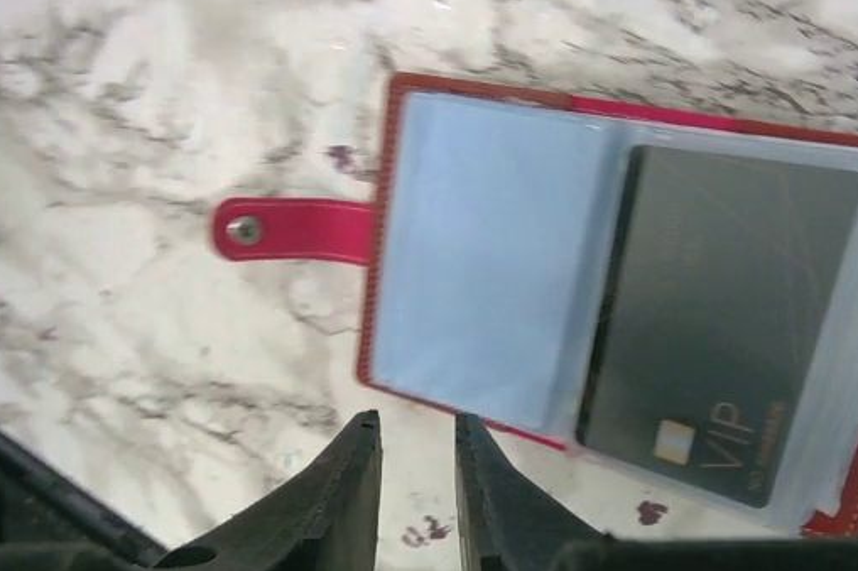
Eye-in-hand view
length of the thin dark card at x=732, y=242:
0.087 m
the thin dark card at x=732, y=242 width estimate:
0.053 m
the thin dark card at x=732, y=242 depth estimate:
0.164 m
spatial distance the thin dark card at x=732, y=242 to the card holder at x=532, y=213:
0.054 m
